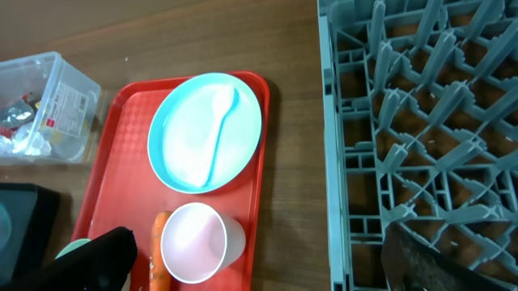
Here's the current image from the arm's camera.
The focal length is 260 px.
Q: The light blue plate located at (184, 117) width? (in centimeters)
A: 19
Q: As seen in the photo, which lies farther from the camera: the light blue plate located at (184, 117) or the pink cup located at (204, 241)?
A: light blue plate
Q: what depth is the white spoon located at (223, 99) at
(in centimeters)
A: 39
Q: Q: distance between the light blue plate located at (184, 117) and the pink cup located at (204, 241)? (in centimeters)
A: 19
